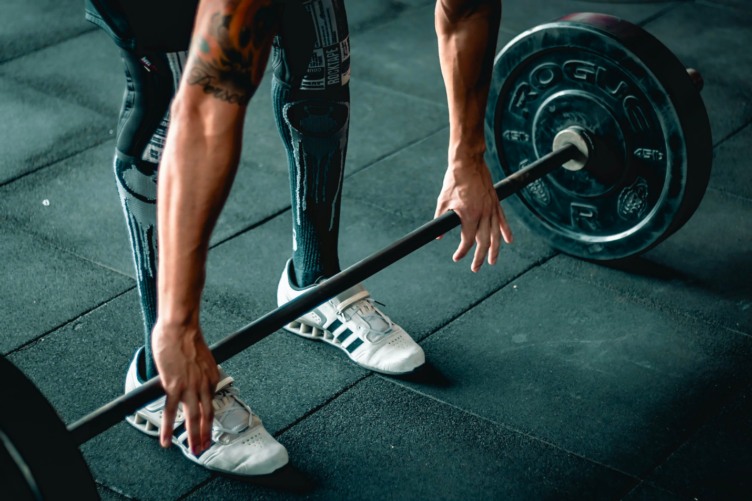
<question>Which of the knee-high sock at (141, 237) and the weight plate at (622, 123) is at the greater distance from the camera?</question>
<answer>the weight plate</answer>
<question>Depth ordering question: point (42, 239) in front of the knee sleeve at (146, 103) relative to the camera? Write 1 for yes and 0 for no.</question>
<answer>0</answer>
<question>How much is the distance from the knee sleeve at (146, 103) to the weight plate at (622, 123) (feet)?</question>
<answer>3.1 ft</answer>
